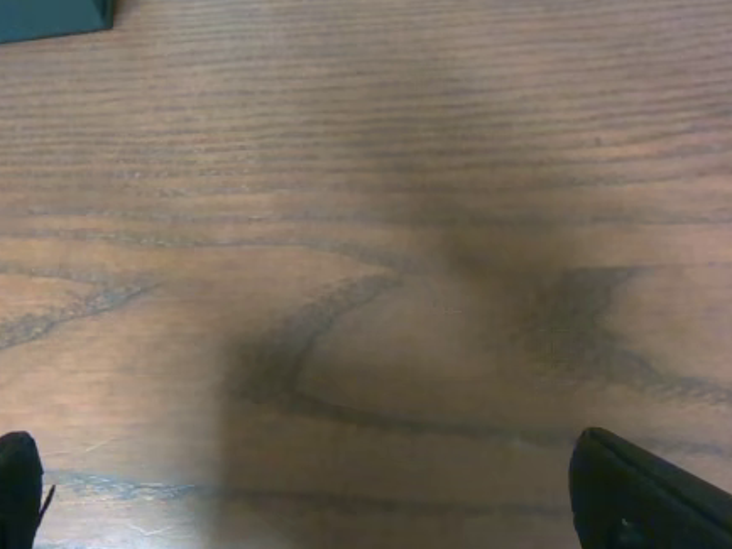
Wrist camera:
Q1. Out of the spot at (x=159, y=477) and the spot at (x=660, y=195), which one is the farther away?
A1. It's the spot at (x=660, y=195).

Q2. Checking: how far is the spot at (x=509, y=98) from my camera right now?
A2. Its depth is about 21.2 cm.

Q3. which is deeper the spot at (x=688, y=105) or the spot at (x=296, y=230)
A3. That's the spot at (x=688, y=105).

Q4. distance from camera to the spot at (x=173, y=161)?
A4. Estimated at 19.3 cm.

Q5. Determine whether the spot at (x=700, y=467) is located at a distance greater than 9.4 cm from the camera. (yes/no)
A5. yes

